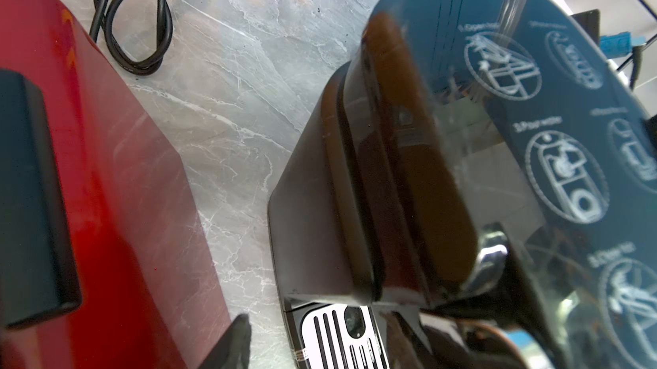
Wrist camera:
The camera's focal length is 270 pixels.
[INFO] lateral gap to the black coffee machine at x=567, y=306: 5.1 centimeters right
